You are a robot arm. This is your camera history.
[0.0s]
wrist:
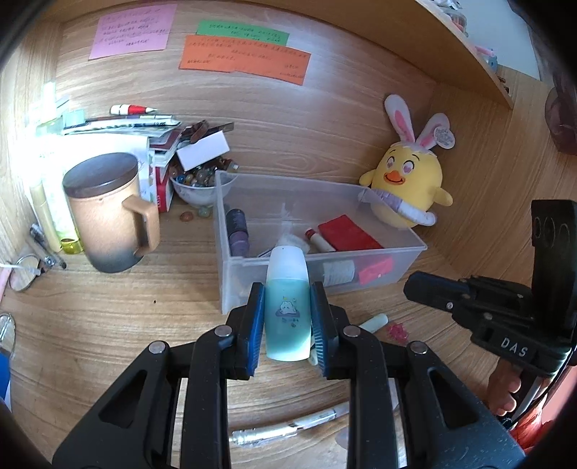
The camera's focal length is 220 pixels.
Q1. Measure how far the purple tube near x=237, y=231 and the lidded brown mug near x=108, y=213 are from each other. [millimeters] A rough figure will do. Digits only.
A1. 152

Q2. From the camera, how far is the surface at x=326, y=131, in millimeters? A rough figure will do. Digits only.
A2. 392

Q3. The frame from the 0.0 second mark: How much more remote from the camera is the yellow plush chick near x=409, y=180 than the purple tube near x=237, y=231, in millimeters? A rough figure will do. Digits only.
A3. 91

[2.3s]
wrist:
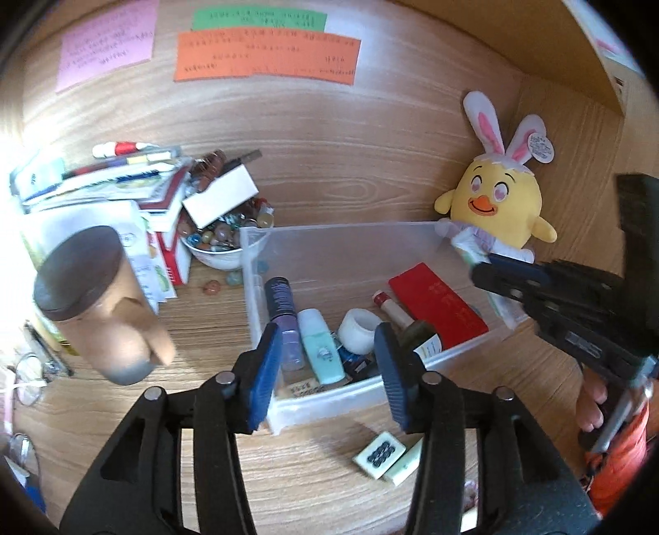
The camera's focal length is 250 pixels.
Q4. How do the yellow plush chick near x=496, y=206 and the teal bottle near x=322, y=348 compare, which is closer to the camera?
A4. teal bottle

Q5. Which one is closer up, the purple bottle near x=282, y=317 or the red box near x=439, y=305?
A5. purple bottle

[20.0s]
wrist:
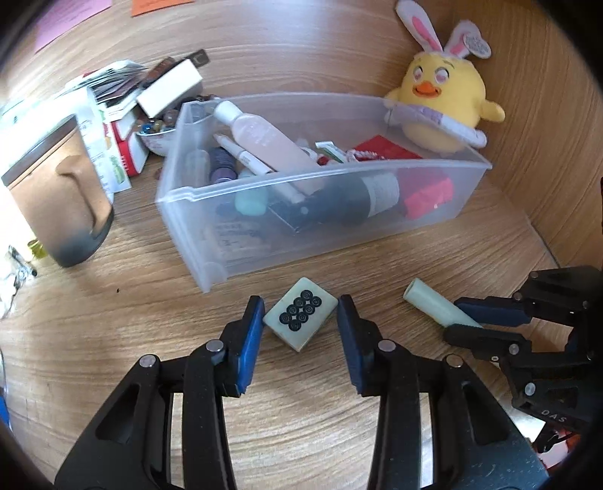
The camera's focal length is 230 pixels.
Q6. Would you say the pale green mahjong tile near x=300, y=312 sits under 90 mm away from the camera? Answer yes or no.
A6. no

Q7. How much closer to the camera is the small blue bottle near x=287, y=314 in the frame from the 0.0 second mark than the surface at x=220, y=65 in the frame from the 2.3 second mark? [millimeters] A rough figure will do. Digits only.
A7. 80

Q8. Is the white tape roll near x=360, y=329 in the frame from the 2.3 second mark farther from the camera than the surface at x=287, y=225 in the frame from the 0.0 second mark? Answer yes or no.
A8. no

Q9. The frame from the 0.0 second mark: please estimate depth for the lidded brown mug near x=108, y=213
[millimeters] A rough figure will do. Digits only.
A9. 152

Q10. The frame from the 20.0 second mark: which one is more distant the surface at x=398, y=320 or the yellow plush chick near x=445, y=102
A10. yellow plush chick near x=445, y=102

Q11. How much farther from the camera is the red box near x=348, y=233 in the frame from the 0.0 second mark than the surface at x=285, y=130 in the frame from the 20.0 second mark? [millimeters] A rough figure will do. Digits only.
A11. 94

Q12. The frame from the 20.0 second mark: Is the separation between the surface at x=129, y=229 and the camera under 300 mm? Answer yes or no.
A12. yes

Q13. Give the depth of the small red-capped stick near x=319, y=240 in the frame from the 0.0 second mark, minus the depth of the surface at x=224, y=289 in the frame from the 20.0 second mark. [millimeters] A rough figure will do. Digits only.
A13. 165

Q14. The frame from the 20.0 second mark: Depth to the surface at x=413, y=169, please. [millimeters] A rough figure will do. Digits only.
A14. 123

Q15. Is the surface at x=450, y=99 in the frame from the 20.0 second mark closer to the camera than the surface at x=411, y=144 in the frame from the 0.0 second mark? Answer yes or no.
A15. yes

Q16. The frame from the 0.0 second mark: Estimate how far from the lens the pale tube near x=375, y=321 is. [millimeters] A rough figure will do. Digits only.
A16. 218

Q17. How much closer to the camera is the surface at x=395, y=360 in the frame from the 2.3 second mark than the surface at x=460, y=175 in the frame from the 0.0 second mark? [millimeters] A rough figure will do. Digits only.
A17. 258

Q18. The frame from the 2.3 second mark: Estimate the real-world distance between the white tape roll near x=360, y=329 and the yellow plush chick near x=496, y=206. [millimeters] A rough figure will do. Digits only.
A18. 261

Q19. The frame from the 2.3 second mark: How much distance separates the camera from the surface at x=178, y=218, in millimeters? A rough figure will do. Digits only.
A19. 236

